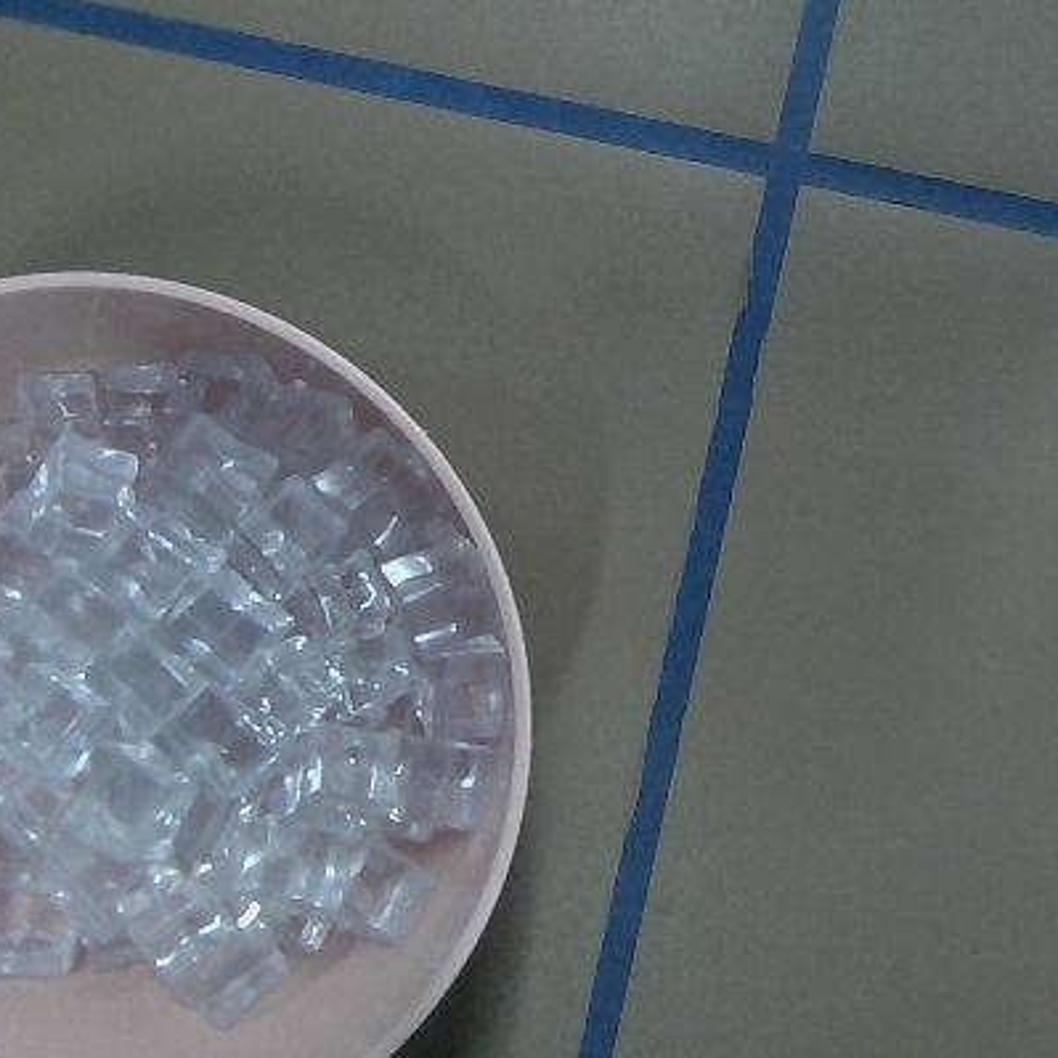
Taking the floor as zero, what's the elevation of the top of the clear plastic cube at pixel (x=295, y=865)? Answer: 5.0 centimetres.
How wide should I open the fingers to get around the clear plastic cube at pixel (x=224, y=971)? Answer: 2.7 centimetres.
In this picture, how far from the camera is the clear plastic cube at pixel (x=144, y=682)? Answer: 31.4 centimetres.
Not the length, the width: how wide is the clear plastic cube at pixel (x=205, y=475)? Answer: 2.5 centimetres.
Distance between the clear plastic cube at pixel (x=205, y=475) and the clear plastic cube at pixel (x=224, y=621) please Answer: 3.8 centimetres.
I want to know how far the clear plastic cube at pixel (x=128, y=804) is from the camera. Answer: 31.5 centimetres.
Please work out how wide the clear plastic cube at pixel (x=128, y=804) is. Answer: 2.7 centimetres.
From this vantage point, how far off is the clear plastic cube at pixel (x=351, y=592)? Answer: 31.5 centimetres.
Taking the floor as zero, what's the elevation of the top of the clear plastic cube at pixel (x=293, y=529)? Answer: 5.5 centimetres.
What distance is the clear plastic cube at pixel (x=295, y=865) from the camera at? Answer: 31.8 centimetres.
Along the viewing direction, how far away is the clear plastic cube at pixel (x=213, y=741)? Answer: 31.5 centimetres.
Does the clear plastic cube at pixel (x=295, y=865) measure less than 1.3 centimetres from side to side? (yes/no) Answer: No.
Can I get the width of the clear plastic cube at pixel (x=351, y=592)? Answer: 1.9 centimetres.
